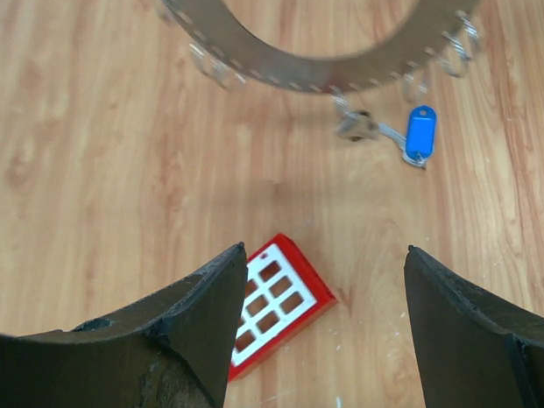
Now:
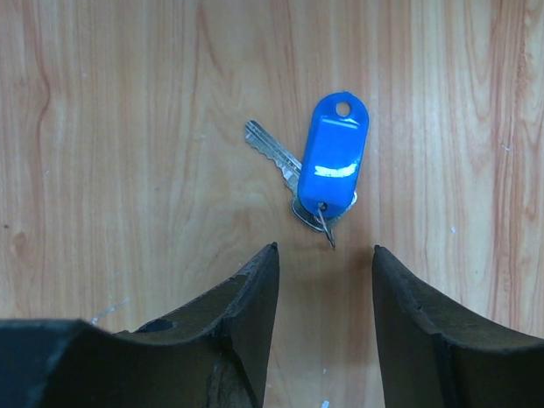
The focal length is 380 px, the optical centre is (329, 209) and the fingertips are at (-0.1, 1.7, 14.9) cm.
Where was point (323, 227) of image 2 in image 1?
[420, 164]
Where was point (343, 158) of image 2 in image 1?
[426, 133]
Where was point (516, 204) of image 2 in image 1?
[520, 143]
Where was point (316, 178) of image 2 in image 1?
[413, 143]
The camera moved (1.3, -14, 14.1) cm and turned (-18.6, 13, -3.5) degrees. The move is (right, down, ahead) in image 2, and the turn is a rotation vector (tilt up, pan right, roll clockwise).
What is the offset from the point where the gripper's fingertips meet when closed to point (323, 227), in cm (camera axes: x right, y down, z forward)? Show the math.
In image 1: (420, 164)
Lens distortion: small
Corrected for the turn = (420, 164) rotated by (18.6, -13, 3.5) degrees = (342, 36)
Shift in y = 36 − 227 = -191 px
Pixels from centre = 36 − 209 = -173 px
Depth = (focal length × move down − pixels from centre × move ahead) ÷ shift = (380 × (-14) − (-173) × 14.1) ÷ (-191) = (-5320 − (-2439.3)) ÷ (-191) = -2880.7 ÷ (-191) = 15.1 cm
Right of the camera = (x − centre x) × depth ÷ focal length = (323 − 329) × 15.1 ÷ 380 = -0.2 cm
Down from the camera = (y − centre y) × depth ÷ focal length = (227 − 209) × 15.1 ÷ 380 = 0.7 cm
Offset = (right, down, depth) − fingertips = (-0.2, 0.7, 15.1) − (-0.1, 1.7, 14.9) = (-0.1, -1.0, 0.2) cm
If I closed now, would that point be between the fingertips? maybe
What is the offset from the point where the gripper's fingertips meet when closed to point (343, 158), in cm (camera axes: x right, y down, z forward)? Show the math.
In image 1: (426, 133)
Lens distortion: small
Corrected for the turn = (426, 133) rotated by (18.6, -13, 3.5) degrees = (352, 0)
Shift in y = 0 − 158 = -158 px
Pixels from centre = 0 − 209 = -209 px
Depth = (focal length × move down − pixels from centre × move ahead) ÷ shift = (380 × (-14) − (-209) × 14.1) ÷ (-158) = (-5320 − (-2946.9)) ÷ (-158) = -2373.1 ÷ (-158) = 15.0 cm
Right of the camera = (x − centre x) × depth ÷ focal length = (343 − 329) × 15.0 ÷ 380 = 0.6 cm
Down from the camera = (y − centre y) × depth ÷ focal length = (158 − 209) × 15.0 ÷ 380 = -2.0 cm
Offset = (right, down, depth) − fingertips = (0.6, -2.0, 15.0) − (-0.1, 1.7, 14.9) = (0.7, -3.7, 0.1) cm
If I closed now, would that point be between the fingertips? no
